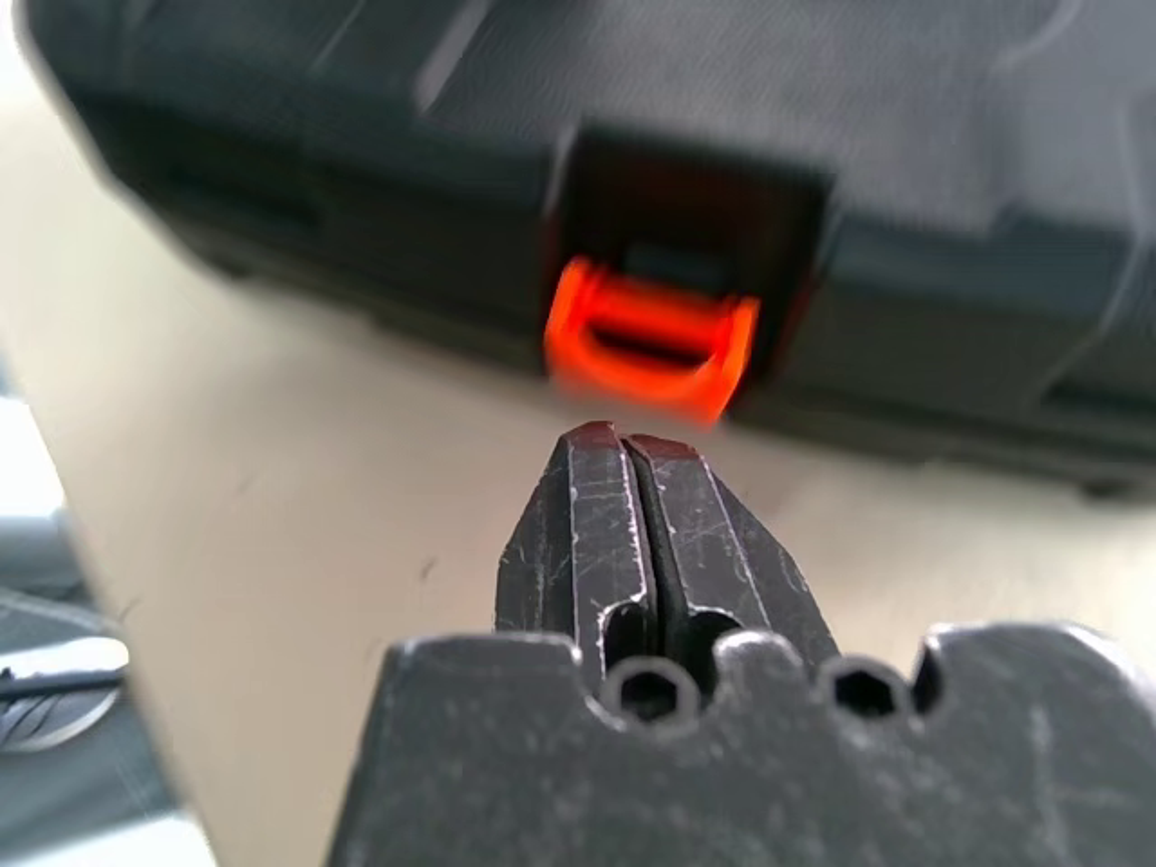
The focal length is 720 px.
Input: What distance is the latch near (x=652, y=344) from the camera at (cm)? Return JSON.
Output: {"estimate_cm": 10.9}
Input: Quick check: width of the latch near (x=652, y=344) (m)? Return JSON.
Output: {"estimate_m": 0.017}
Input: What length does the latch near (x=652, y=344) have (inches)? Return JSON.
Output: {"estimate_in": 1.2}
